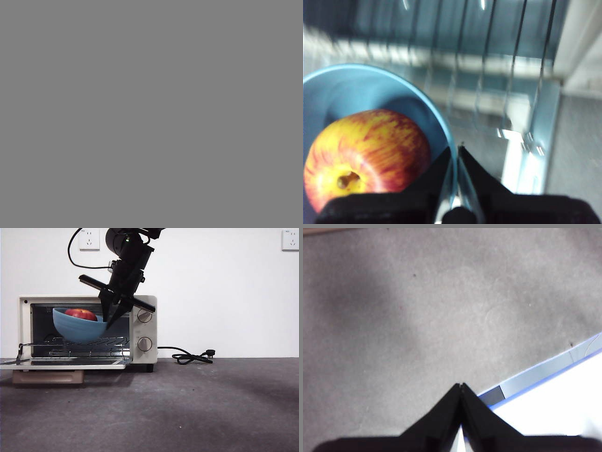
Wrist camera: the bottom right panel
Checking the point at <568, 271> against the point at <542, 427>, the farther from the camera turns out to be the point at <568, 271>.
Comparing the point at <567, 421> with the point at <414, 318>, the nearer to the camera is the point at <414, 318>.
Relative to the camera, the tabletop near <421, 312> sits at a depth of 31 centimeters.
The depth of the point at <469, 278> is 35 centimeters.
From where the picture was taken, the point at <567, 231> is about 43 centimeters away.
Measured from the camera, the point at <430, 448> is 6 centimeters away.
